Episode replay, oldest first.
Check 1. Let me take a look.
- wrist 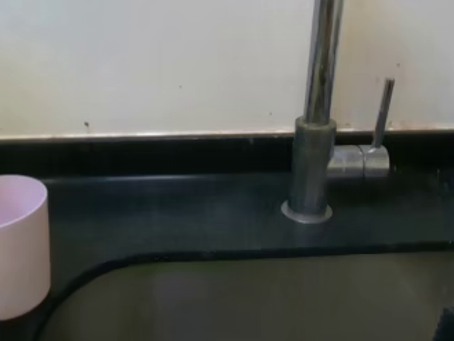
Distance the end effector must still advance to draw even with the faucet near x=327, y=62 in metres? Around 0.315 meters forward.
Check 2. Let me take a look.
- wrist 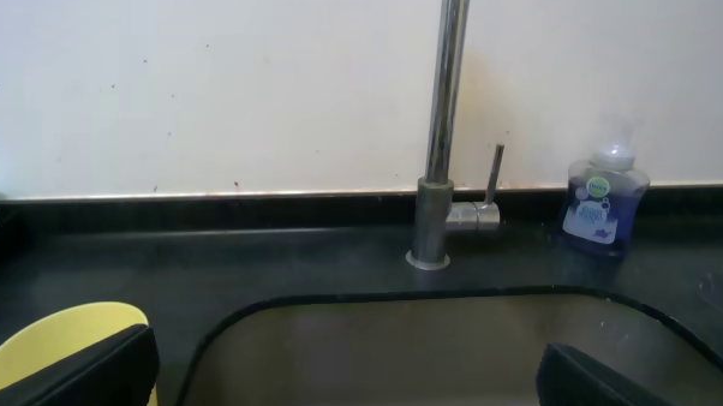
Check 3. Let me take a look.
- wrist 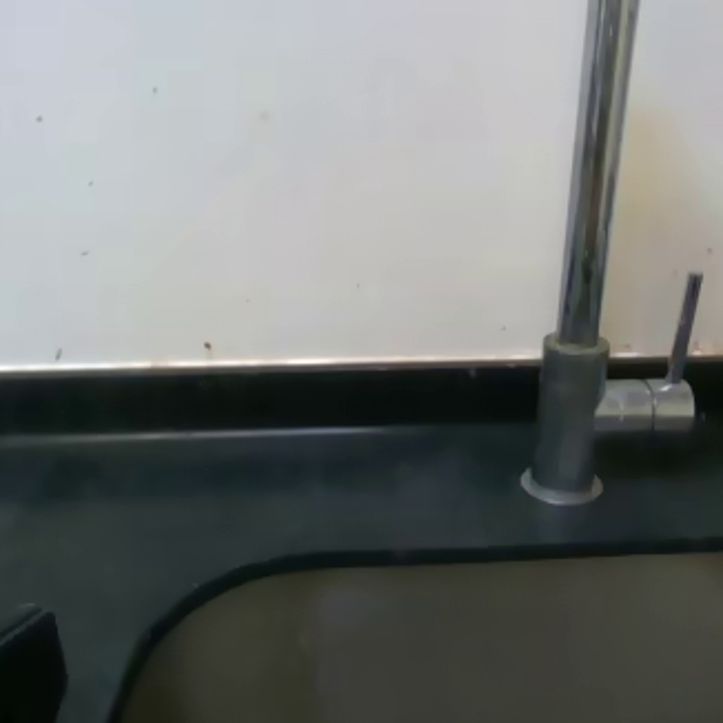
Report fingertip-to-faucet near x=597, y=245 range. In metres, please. Around 0.330 meters, I'd say.
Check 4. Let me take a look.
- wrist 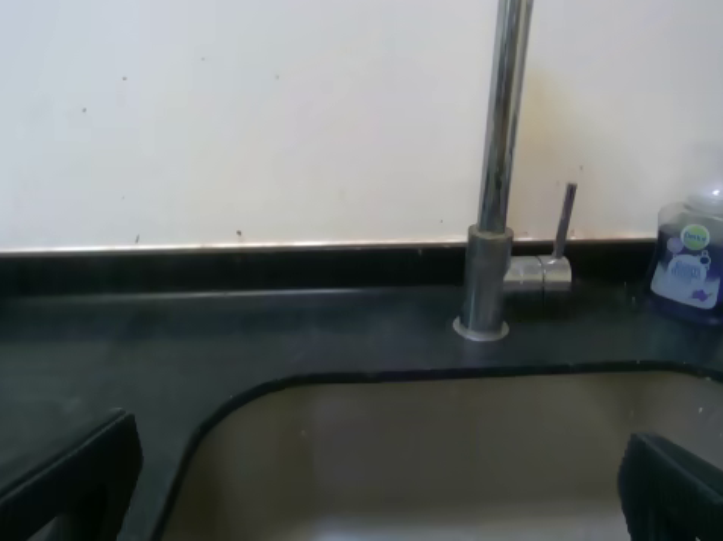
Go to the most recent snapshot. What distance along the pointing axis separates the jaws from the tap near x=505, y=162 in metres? Estimated 0.315 meters.
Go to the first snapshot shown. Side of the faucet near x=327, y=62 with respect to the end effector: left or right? right
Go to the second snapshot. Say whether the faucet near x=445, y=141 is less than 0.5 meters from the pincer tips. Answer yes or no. yes
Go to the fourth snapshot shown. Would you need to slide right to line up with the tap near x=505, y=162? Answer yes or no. yes
